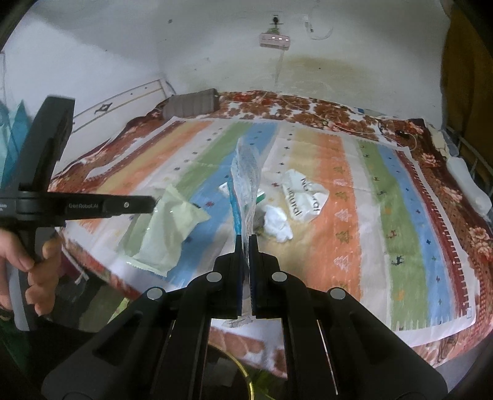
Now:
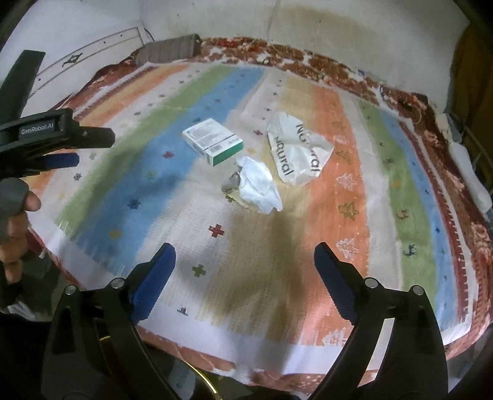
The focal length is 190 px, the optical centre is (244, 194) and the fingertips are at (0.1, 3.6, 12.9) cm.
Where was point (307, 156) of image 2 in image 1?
[310, 201]
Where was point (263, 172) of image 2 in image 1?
[279, 215]
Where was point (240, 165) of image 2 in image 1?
[264, 210]
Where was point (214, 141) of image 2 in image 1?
[244, 193]
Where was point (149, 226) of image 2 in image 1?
[201, 254]
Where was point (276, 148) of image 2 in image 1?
[289, 196]
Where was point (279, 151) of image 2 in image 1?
[291, 198]
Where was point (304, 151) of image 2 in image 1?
[308, 197]
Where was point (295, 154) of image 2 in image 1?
[302, 200]
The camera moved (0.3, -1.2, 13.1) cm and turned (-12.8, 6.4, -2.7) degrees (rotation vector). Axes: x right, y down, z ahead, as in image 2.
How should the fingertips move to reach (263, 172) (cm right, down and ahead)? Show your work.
Same point in image 1: (279, 215)
Lens distortion: small
Without the rotation = (279, 215) rotated by (12.8, -6.4, 2.7) degrees = (257, 173)
Parallax in x = 257 - 263 = -6 px, too small to triangulate
Depth ≈ 27.3 cm
Right of the camera = (x - centre x) · depth / focal length = (263 - 244) · 27.3 / 190 = 2.7 cm
Down from the camera = (y - centre y) · depth / focal length = (172 - 194) · 27.3 / 190 = -3.2 cm
Offset = (right, down, depth) - fingertips = (2.7, -3.2, 27.3) - (0.1, 3.6, 12.9) = (2.6, -6.8, 14.4) cm
Is that point where the fingertips would close? no
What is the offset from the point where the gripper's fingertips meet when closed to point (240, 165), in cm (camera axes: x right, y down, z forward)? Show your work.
Same point in image 1: (264, 210)
Lens distortion: small
Without the rotation = (264, 210) rotated by (12.8, -6.4, 2.7) degrees = (243, 168)
Parallax in x = 243 - 240 = 3 px, too small to triangulate
Depth ≈ 28.0 cm
Right of the camera ≈ -0.5 cm
Down from the camera ≈ -4.4 cm
Offset = (right, down, depth) - fingertips = (-0.5, -4.4, 28.0) - (0.1, 3.6, 12.9) = (-0.6, -8.0, 15.1) cm
Is that point where the fingertips would close? no
